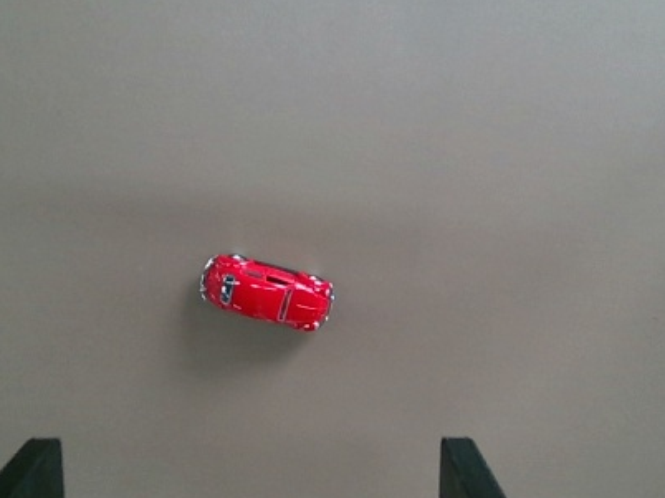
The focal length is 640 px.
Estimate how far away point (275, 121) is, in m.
0.54
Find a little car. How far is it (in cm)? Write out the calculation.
Location: (252, 288)
Opposite edges: (203, 274), (329, 309)
Span in the image = √((329 - 203)² + (309 - 274)²) = 131 px
True span ≈ 10.8 cm
Distance = focal length · true span / span in the image = 640 · 10.8 / 131 = 52.8 cm
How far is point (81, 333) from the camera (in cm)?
56.3
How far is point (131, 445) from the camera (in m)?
0.58
